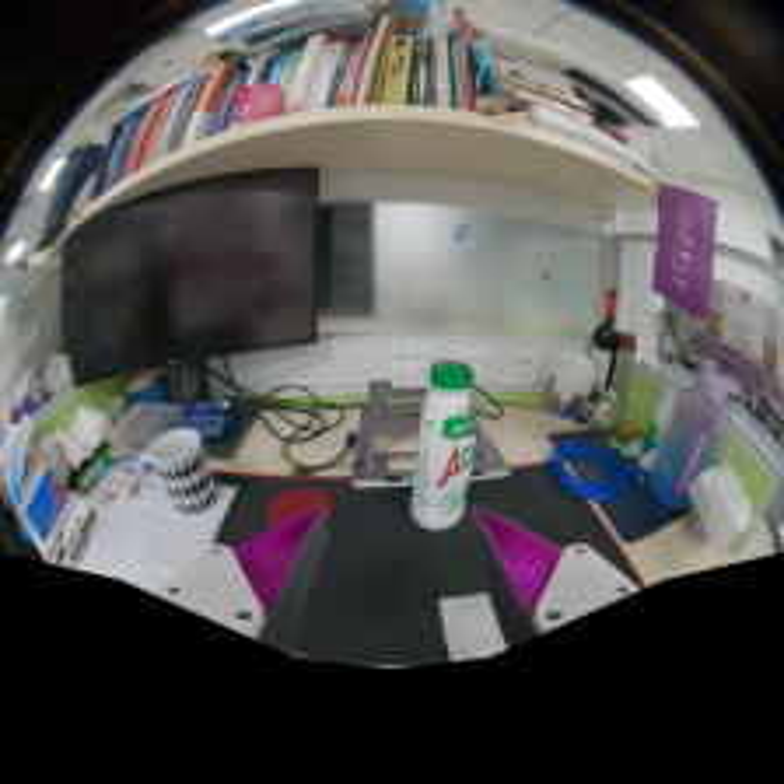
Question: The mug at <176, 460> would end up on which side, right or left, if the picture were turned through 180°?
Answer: right

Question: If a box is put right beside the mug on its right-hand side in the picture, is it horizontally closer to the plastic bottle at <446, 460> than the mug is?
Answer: yes

